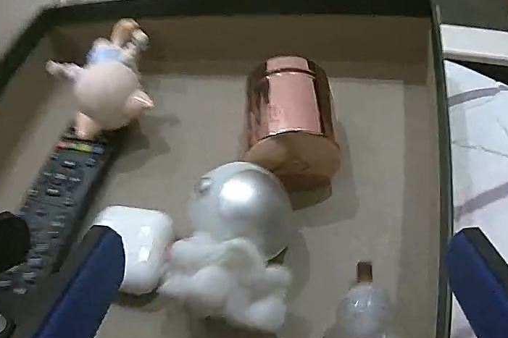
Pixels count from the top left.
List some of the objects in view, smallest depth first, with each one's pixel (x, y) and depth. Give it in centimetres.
- rose gold jar: [290, 133]; 19.4 cm
- pink pig toy: [109, 94]; 23.8 cm

